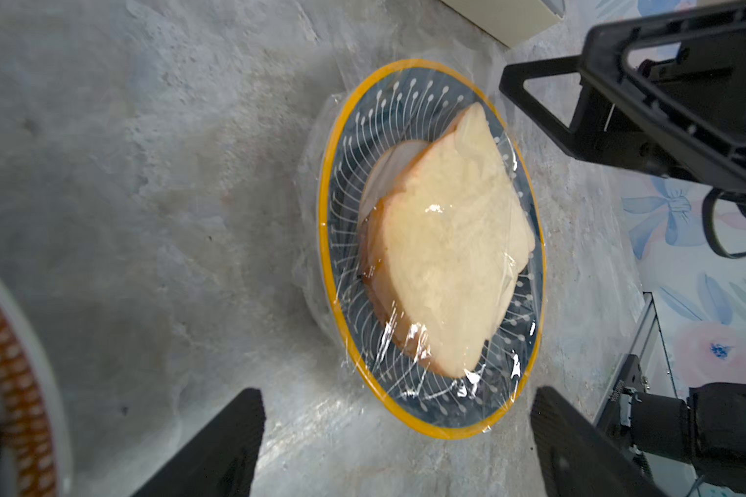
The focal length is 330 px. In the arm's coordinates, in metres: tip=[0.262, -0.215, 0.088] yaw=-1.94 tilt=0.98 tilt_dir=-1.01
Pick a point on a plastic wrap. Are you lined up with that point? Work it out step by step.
Plastic wrap: at (422, 261)
Spot straight below the gripper: (289, 365)
Gap right in the picture ≈ 0.044 m
Gap up in the picture ≈ 0.044 m
Picture right, in the arm's axes = (cos(yaw), sin(yaw)) = (cos(-1.94), sin(-1.94)) = (-0.361, -0.933)
Picture up, in the arm's axes = (-sin(yaw), cos(yaw)) = (0.933, -0.361)
Move = gap right * picture right + gap up * picture up = 0.044 * (-0.361, -0.933) + 0.044 * (0.933, -0.361) = (0.025, -0.057) m
Target = tip + move = (0.262, -0.215) + (0.025, -0.057) = (0.287, -0.272) m
Distance to move = sqrt(0.025^2 + (-0.057)^2) = 0.062 m
Lined up (within 0.02 m)? 0.062 >= 0.02, so no
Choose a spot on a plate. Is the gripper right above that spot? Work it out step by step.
Plate: at (405, 104)
Spot straight below the gripper: (289, 365)
Gap right in the picture ≈ 0.046 m
Gap up in the picture ≈ 0.131 m
Picture right, in the arm's axes = (cos(yaw), sin(yaw)) = (cos(-1.94), sin(-1.94)) = (-0.361, -0.933)
Picture up, in the arm's axes = (-sin(yaw), cos(yaw)) = (0.933, -0.361)
Move = gap right * picture right + gap up * picture up = 0.046 * (-0.361, -0.933) + 0.131 * (0.933, -0.361) = (0.106, -0.090) m
Target = tip + move = (0.262, -0.215) + (0.106, -0.090) = (0.368, -0.305) m
Distance to move = sqrt(0.106^2 + (-0.090)^2) = 0.139 m
Lined up (within 0.02 m)? 0.139 >= 0.02, so no
